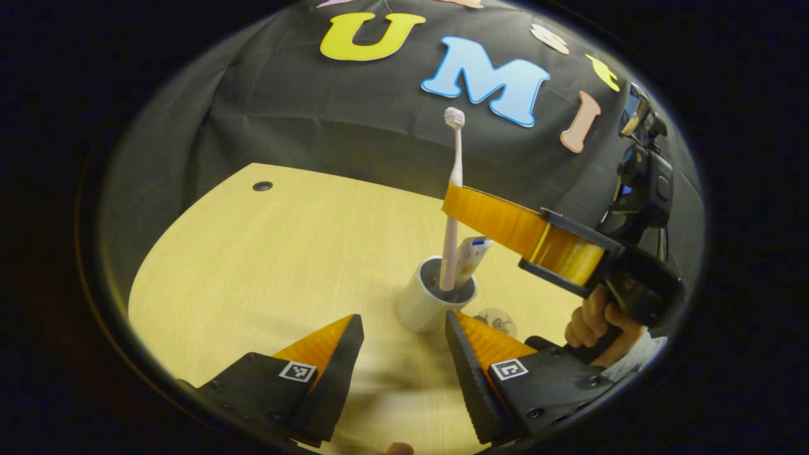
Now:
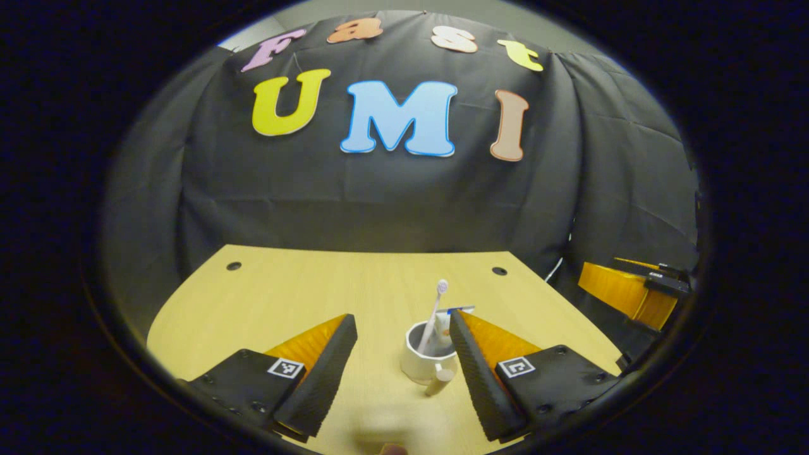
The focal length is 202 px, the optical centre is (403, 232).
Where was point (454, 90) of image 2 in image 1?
[546, 75]
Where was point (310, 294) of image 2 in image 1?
[367, 231]
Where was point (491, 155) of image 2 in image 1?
[560, 139]
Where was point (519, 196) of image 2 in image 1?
[566, 183]
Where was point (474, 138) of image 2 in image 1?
[552, 121]
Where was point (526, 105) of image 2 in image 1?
[599, 111]
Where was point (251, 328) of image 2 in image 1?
[292, 269]
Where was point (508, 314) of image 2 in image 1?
[542, 285]
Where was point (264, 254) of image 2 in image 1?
[300, 179]
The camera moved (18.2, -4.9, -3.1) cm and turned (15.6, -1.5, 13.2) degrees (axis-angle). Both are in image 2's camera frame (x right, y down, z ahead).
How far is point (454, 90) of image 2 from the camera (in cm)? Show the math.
In image 1: (546, 75)
Lens distortion: too large to triangulate
Estimated depth ≈ 51.5 cm
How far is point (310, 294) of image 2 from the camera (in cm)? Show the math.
In image 1: (367, 231)
Lens distortion: too large to triangulate
Estimated depth ≈ 44.7 cm
